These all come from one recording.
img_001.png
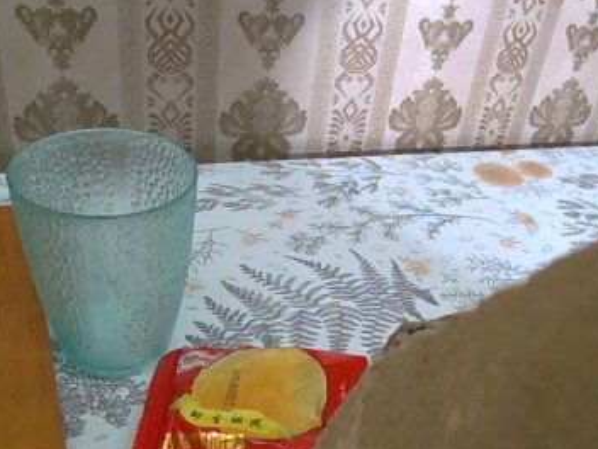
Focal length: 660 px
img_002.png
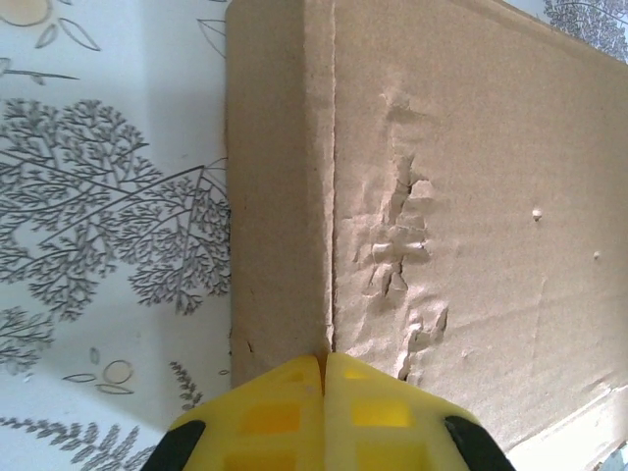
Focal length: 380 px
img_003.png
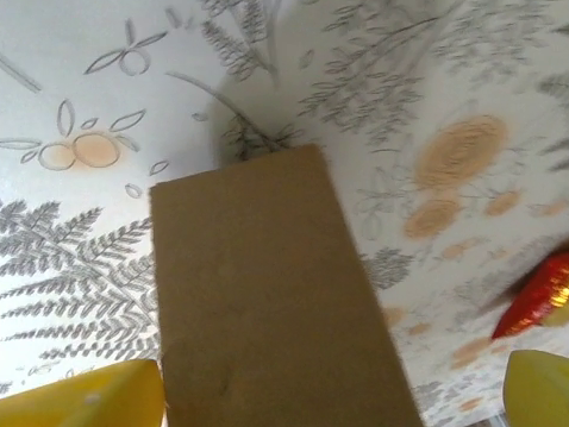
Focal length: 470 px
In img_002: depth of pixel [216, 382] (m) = 0.131
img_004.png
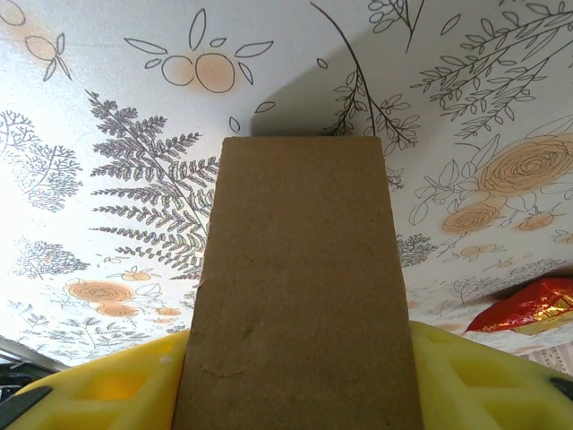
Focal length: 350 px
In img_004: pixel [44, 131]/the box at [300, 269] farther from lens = pixel [44, 131]
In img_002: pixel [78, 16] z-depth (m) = 0.102
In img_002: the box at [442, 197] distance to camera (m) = 0.116
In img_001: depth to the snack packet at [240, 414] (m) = 0.268
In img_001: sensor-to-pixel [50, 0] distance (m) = 0.427
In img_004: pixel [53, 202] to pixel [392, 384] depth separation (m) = 0.070
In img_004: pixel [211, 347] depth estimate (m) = 0.076
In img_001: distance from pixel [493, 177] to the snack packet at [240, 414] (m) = 0.344
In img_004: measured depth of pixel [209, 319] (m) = 0.079
